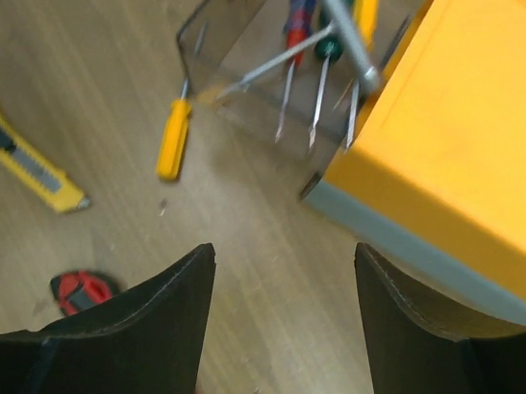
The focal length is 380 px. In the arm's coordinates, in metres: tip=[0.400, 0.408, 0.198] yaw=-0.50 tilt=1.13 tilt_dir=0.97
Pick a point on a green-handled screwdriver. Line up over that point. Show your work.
Green-handled screwdriver: pixel (328, 49)
Where the gripper would land: (251, 276)
Error right in the picture ≈ 0.041 m
Error up in the picture ≈ 0.148 m
Picture right, in the arm's axes = (cos(yaw), sin(yaw)) = (cos(-0.50), sin(-0.50)) = (0.878, -0.479)
Picture up, in the arm's axes = (-sin(yaw), cos(yaw)) = (0.479, 0.878)
Move = error right * picture right + error up * picture up = 0.041 * (0.878, -0.479) + 0.148 * (0.479, 0.878) = (0.107, 0.110) m
Goal = tip + move = (0.400, 0.408) + (0.107, 0.110) = (0.507, 0.518) m
Length of the move = sqrt(0.107^2 + 0.110^2) = 0.153 m
Lined up to begin with (within 0.02 m)? 0.153 >= 0.02, so no
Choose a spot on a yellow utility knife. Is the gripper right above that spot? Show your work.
Yellow utility knife: pixel (12, 150)
Where the gripper would land: (251, 276)
Error right in the picture ≈ -0.189 m
Error up in the picture ≈ 0.095 m
Picture right, in the arm's axes = (cos(yaw), sin(yaw)) = (cos(-0.50), sin(-0.50)) = (0.878, -0.479)
Picture up, in the arm's axes = (-sin(yaw), cos(yaw)) = (0.479, 0.878)
Move = error right * picture right + error up * picture up = -0.189 * (0.878, -0.479) + 0.095 * (0.479, 0.878) = (-0.120, 0.174) m
Goal = tip + move = (0.400, 0.408) + (-0.120, 0.174) = (0.280, 0.582) m
Length of the move = sqrt((-0.120)^2 + 0.174^2) = 0.211 m
Lined up (within 0.02 m)? 0.211 >= 0.02, so no
